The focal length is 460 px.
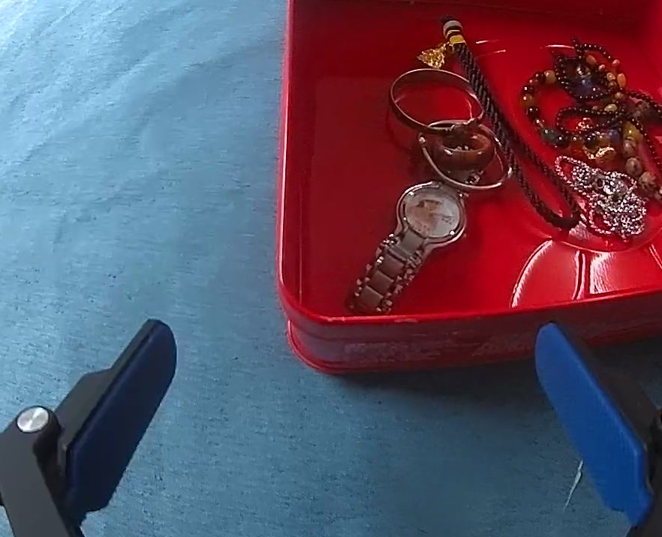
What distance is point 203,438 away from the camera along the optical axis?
0.159m

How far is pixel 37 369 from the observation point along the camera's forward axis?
16.5 cm

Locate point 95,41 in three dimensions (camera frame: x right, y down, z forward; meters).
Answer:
(-0.156, -0.141, 0.245)

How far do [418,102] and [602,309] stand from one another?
0.149 m

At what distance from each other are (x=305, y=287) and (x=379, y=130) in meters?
0.087

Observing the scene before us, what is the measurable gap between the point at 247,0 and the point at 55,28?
0.145 metres

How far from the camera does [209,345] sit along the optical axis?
0.569 ft

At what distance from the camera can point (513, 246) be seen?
0.191 metres

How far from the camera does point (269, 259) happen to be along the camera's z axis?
7.40 inches

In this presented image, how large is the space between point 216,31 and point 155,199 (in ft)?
0.390

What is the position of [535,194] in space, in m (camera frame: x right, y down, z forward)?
(0.091, -0.031, 0.189)

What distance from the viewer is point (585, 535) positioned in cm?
14.1

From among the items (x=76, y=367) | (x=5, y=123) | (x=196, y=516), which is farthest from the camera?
(x=5, y=123)

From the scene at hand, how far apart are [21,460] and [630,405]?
11.0 cm

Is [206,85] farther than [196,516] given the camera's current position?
Yes

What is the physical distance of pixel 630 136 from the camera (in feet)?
0.676

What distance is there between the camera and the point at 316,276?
18.6cm

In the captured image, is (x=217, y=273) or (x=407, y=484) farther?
(x=217, y=273)

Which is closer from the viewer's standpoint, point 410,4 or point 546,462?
point 546,462

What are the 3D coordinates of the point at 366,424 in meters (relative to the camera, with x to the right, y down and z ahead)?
(0.012, 0.058, 0.163)

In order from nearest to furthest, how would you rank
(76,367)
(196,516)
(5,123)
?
(196,516) → (76,367) → (5,123)

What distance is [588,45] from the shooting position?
247 millimetres

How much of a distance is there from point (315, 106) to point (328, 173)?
4.1 cm
